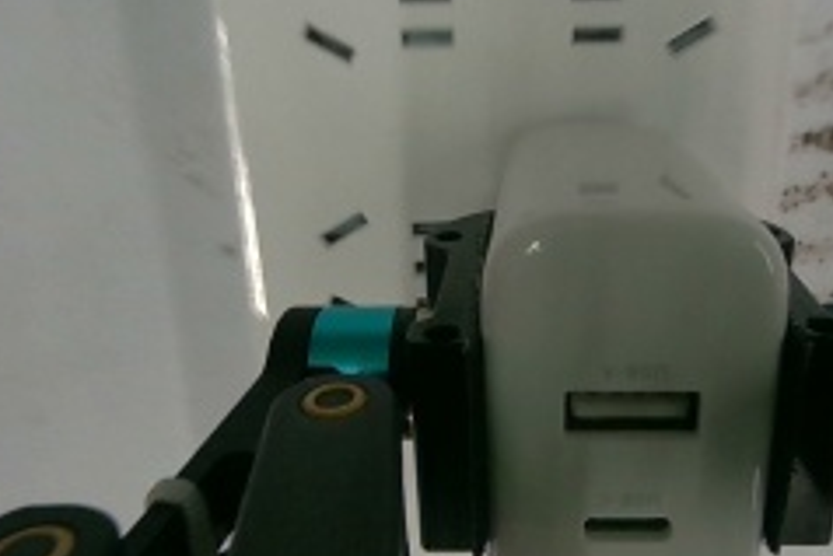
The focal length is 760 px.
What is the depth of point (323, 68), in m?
0.111
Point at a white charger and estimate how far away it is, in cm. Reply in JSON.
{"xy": [638, 274], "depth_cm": 7.2}
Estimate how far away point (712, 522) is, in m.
0.079
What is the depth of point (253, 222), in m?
0.117
